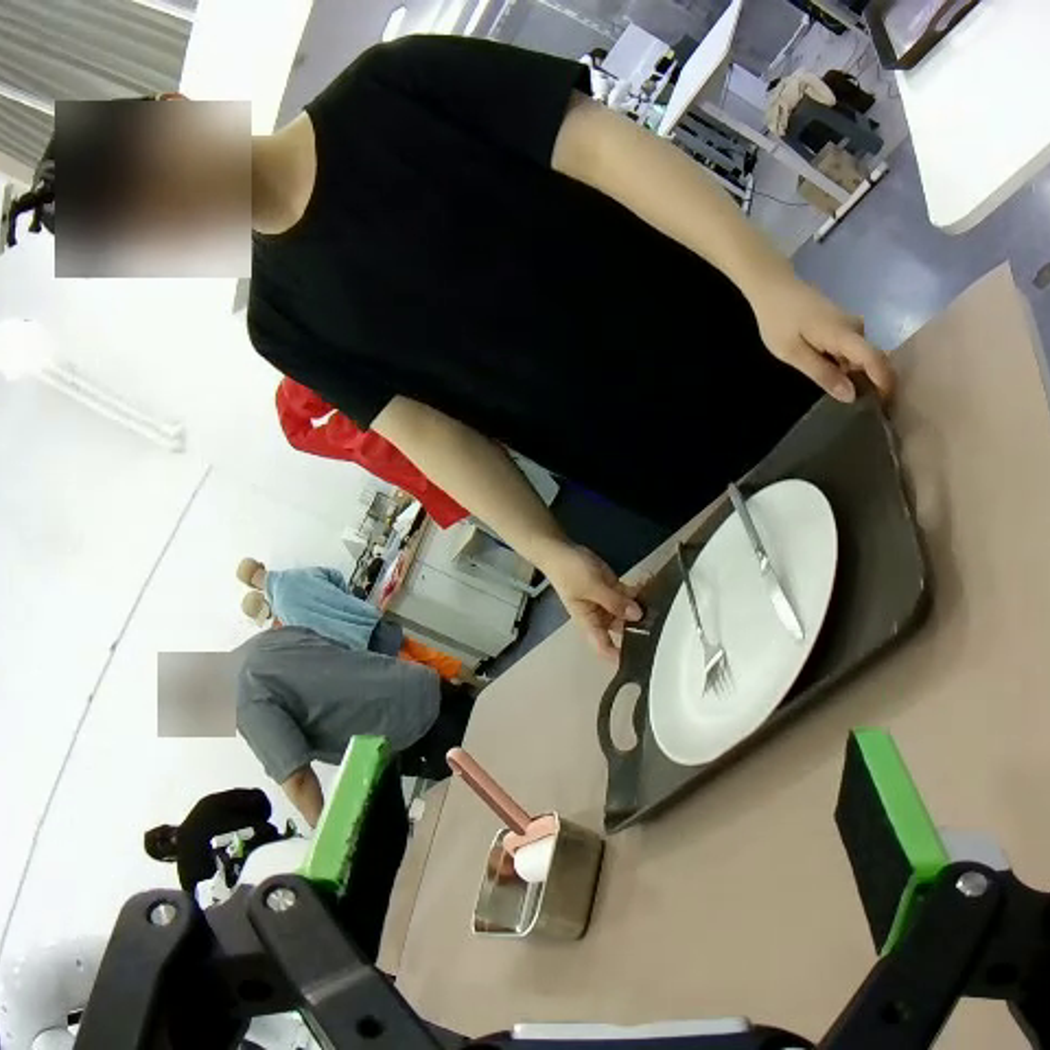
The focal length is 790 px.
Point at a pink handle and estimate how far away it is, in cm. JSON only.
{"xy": [458, 760], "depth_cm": 74.9}
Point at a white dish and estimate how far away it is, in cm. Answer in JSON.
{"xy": [696, 722], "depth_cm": 64.8}
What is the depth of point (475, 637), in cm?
466.2
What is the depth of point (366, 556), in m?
5.206
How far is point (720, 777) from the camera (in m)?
0.613
